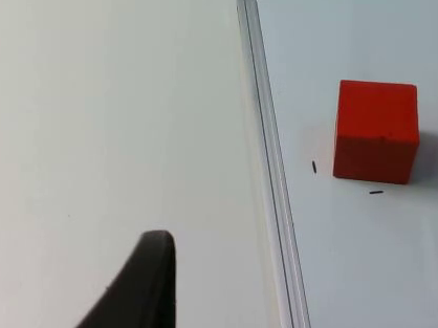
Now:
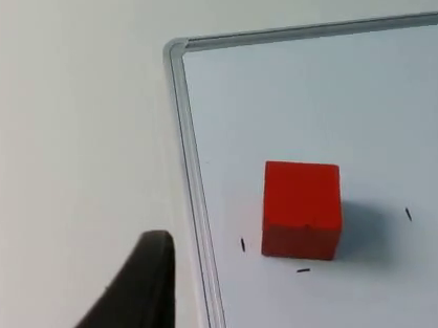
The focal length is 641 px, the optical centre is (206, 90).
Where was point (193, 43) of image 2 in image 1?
out of view
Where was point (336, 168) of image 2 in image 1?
[414, 87]
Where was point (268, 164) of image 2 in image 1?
[343, 82]
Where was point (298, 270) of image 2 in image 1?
[370, 192]
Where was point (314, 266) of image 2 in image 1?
[388, 189]
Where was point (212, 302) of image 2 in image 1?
[282, 217]
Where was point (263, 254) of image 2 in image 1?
[335, 175]
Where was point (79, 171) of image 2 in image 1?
[153, 97]
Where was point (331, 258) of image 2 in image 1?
[406, 181]
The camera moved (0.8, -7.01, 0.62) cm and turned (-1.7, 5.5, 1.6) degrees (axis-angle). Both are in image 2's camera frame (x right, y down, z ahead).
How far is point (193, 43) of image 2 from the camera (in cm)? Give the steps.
In image 1: out of view, so can't triangulate
Estimated depth ~ 58.3 cm
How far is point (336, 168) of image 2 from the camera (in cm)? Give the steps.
In image 1: (414, 87)
Lens distortion: small
Without the rotation = (414, 87) rotated by (1.7, -5.5, -1.6) degrees = (348, 63)
Disparity in y = 63 - 168 = -105 px
Pixels from centre = 63 - 90 = -27 px
Depth = (focal length * move down - pixels from centre * move ahead) / disparity = (641 * (-7.01) - (-27) * 0.62) / (-105) = (-4493.41 - (-16.74)) / (-105) = -4476.67 / (-105) = 42.6 cm
